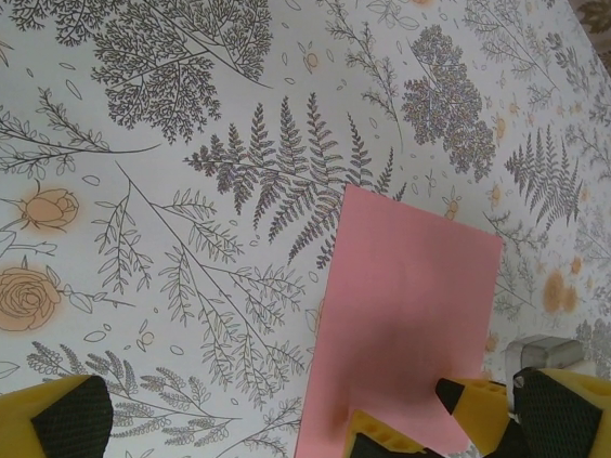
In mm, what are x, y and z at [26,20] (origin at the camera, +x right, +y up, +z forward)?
(-113, 85, 171)

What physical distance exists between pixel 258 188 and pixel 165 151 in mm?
54

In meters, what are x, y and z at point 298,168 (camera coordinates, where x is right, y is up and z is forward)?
(-0.004, 0.036, 0.250)

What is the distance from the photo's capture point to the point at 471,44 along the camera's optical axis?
1.114ft

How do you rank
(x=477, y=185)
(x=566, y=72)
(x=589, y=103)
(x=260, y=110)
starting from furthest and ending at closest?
(x=589, y=103) > (x=566, y=72) > (x=477, y=185) > (x=260, y=110)

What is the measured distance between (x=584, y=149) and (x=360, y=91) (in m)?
0.33

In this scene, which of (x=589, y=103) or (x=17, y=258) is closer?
(x=17, y=258)

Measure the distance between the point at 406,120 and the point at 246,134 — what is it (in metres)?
0.13

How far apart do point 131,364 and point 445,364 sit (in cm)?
24.7

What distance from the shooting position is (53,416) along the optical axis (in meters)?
0.07

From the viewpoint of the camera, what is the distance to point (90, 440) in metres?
0.09

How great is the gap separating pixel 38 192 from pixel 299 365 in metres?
0.17

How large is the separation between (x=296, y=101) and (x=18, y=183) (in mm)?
146

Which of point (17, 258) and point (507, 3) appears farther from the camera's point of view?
point (507, 3)

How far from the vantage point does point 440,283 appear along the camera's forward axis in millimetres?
331

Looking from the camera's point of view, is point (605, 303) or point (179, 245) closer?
point (179, 245)

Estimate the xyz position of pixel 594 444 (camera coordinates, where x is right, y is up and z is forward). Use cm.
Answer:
(4.8, -3.6, 6.9)

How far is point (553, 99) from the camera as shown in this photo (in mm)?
419

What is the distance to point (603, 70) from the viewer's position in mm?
484

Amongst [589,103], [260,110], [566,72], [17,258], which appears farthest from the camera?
[589,103]

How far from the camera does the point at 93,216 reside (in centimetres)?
18.8

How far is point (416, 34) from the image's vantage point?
30.2cm

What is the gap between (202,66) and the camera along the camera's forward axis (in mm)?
214
